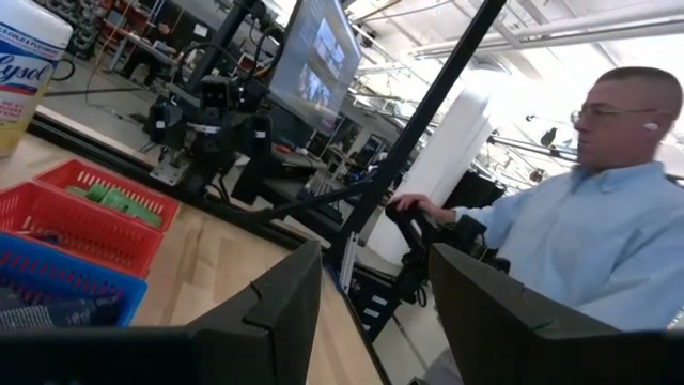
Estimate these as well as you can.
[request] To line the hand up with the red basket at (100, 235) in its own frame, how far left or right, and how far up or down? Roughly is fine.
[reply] 258 millimeters to the left, 101 millimeters down
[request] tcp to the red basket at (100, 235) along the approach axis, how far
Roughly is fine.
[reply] approximately 215 millimeters
